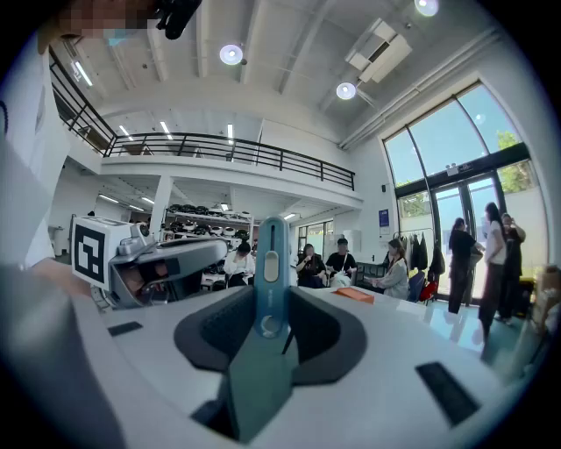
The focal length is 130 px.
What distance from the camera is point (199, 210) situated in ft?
7.782

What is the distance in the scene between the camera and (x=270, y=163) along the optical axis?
9.848 feet

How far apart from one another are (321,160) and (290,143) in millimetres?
994

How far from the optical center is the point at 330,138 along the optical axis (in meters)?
3.741

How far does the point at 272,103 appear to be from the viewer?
3.279m

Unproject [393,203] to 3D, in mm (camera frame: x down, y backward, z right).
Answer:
(-494, -2517, 2808)

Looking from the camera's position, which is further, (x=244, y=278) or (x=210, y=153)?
(x=210, y=153)

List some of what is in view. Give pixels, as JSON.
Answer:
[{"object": "utility knife", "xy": [272, 255]}]

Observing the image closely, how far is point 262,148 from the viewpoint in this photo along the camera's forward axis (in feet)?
10.037

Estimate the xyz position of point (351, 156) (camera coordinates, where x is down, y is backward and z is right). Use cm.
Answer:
(-233.3, -387.4, 259.9)

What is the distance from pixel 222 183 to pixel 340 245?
249.6 centimetres

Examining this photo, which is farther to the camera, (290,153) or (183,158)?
(290,153)

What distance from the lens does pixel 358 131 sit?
303.0cm

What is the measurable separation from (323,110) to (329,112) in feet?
0.781

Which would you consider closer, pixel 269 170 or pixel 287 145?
pixel 269 170

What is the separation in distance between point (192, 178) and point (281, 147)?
7.728ft

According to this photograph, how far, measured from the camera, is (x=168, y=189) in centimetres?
216.5

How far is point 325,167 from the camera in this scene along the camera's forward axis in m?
3.459
